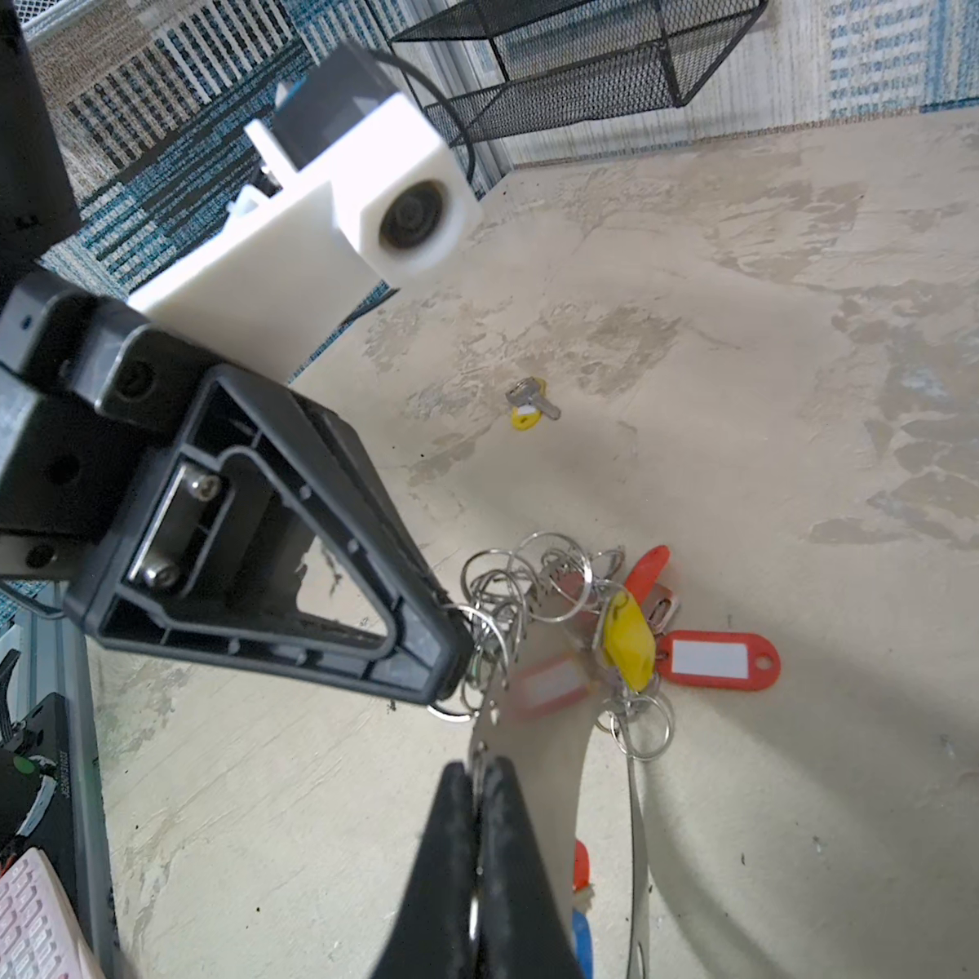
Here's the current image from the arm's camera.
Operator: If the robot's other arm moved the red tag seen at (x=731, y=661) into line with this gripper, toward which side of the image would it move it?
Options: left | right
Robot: left
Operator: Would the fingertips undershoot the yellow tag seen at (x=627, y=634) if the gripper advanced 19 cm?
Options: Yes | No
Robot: No
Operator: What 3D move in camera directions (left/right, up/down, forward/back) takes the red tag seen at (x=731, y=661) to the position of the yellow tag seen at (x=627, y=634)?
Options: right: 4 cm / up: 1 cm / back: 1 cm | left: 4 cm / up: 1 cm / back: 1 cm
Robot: left: 4 cm / up: 1 cm / back: 1 cm
